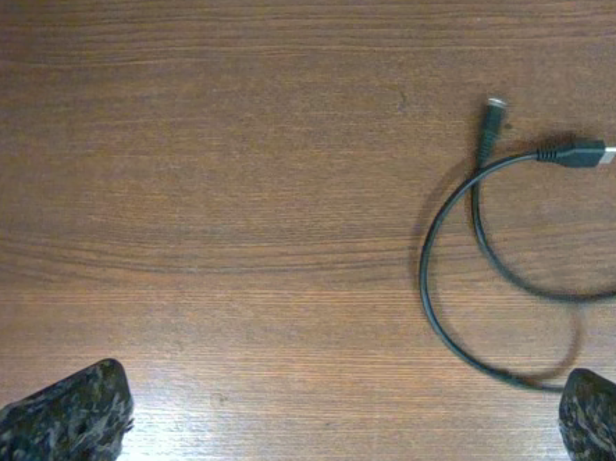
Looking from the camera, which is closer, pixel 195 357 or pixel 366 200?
pixel 366 200

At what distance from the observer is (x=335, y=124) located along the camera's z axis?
338 mm

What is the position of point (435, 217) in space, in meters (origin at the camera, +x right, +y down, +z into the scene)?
(0.094, -0.010, 0.324)

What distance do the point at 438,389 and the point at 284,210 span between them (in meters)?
0.177

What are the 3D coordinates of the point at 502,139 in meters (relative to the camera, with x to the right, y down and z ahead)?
(0.142, -0.067, 0.316)

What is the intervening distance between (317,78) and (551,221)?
0.202 m

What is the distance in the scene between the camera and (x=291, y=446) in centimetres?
34.7

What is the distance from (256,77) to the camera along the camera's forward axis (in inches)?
13.74

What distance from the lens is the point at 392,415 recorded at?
332mm

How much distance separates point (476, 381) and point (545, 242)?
11.4 cm

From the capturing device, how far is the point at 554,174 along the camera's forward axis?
12.20 inches

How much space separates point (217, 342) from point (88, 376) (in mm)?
278

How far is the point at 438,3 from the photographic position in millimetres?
324

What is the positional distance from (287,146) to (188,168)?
0.259 feet

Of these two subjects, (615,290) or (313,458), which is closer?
(615,290)

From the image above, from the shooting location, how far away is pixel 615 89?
11.88 inches

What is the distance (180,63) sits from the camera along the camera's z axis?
36.0 cm

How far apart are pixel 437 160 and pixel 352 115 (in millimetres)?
71

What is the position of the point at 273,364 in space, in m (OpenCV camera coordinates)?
(-0.025, 0.102, 0.348)

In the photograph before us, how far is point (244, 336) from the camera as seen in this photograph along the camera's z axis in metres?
0.352
